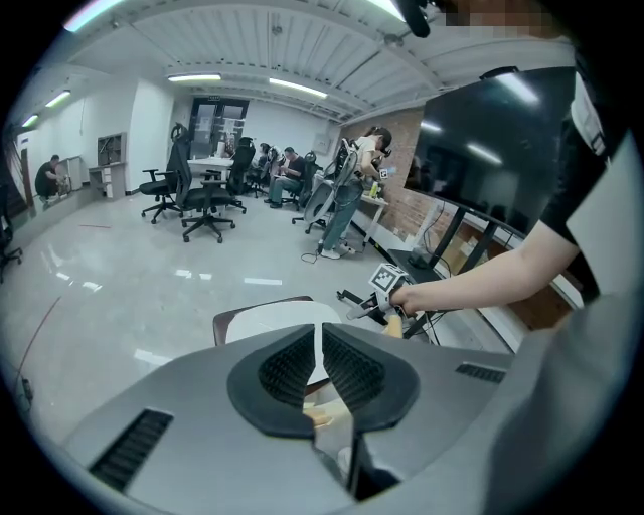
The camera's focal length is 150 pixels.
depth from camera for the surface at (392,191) Estimated at 221.9 cm.
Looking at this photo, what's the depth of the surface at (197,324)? I'd say 71.2 cm.
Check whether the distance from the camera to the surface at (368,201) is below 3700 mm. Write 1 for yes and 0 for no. 1
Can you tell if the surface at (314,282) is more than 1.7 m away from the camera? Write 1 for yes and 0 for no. 0
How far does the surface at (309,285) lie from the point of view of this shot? Roughly 129.7 cm from the viewpoint.
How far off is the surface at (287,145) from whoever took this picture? The camera is 398.1 cm from the surface at (287,145).
